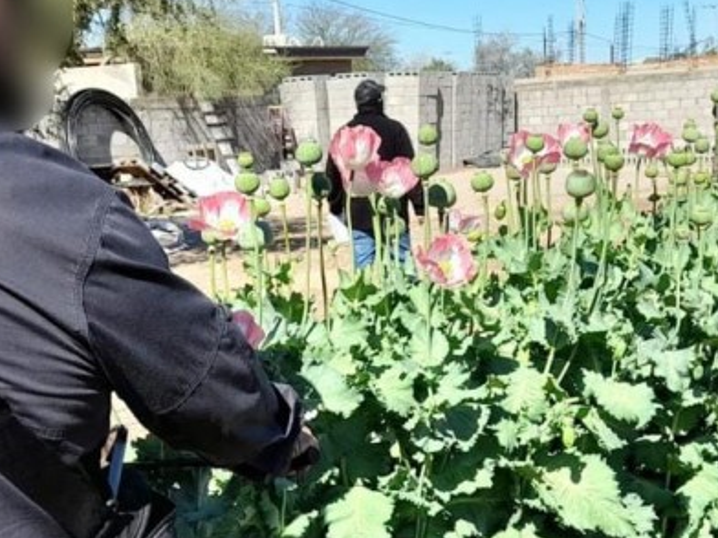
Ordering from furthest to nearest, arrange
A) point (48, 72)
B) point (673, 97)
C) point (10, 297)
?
point (673, 97)
point (48, 72)
point (10, 297)

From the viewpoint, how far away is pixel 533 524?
8.58 ft

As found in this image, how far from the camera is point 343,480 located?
89.4 inches

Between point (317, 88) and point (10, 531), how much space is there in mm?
24538

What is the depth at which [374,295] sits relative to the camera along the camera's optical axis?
8.06 ft

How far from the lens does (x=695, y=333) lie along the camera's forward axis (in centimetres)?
312

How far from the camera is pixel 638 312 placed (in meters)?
3.01

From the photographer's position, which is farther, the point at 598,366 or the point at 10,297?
the point at 598,366

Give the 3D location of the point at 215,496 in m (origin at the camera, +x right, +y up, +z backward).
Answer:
(-0.28, -0.44, -2.04)

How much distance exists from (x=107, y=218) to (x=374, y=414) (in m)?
1.19

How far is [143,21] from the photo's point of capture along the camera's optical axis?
1633 centimetres

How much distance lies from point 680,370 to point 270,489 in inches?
51.5

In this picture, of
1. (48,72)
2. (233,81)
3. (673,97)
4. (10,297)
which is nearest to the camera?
(10,297)

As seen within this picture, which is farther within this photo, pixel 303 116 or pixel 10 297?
pixel 303 116

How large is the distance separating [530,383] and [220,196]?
847 millimetres

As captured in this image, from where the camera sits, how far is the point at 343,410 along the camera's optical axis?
2048mm

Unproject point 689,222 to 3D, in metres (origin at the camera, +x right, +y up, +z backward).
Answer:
(0.96, 0.13, -3.14)

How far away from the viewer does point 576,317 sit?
2687mm

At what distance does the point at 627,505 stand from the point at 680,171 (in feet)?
3.40

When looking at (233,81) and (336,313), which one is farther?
(233,81)

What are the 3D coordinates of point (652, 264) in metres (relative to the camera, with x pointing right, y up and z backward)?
(0.88, 0.01, -3.23)

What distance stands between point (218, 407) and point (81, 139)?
20013 millimetres

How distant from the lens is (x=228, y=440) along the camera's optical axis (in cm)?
136
